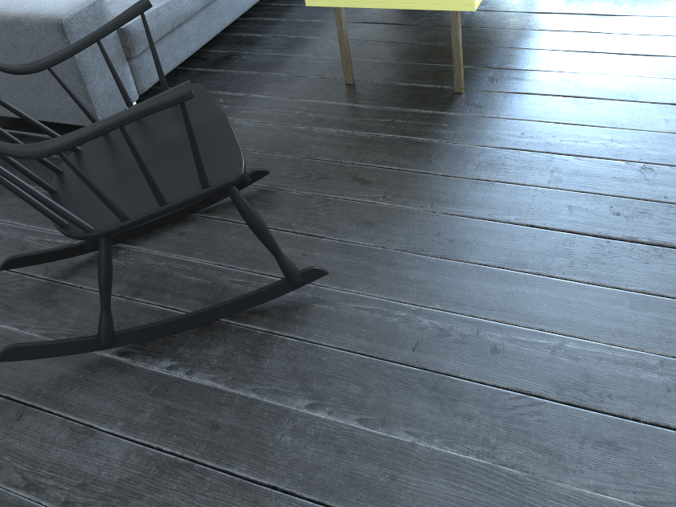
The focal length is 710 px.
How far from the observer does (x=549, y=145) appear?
2.12 metres

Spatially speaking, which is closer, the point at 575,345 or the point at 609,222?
the point at 575,345

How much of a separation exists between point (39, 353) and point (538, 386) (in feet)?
3.65

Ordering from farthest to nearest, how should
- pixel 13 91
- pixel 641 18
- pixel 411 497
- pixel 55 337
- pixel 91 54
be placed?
pixel 641 18
pixel 13 91
pixel 91 54
pixel 55 337
pixel 411 497

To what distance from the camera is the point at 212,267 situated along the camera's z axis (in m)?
1.91

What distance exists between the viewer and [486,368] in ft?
5.05

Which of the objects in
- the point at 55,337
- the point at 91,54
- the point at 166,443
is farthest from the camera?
the point at 91,54

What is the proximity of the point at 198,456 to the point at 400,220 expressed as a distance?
81 cm

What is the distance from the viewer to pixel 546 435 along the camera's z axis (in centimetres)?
140

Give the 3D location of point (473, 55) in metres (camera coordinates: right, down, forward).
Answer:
(0.52, -0.76, 2.64)

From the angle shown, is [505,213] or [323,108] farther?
[323,108]

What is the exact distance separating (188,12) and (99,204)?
1357mm

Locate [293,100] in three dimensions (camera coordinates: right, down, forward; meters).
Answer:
(-0.16, -0.56, 2.56)

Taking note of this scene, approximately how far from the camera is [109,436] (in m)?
1.55

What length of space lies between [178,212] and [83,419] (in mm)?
677

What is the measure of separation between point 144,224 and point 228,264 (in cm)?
32

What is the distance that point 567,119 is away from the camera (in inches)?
86.8

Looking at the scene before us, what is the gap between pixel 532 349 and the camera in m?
1.56

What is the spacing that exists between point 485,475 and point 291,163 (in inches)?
47.0

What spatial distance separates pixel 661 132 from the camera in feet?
6.83

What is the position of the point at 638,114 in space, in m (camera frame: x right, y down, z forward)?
(0.95, -0.43, 2.17)

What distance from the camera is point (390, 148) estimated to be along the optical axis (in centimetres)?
223
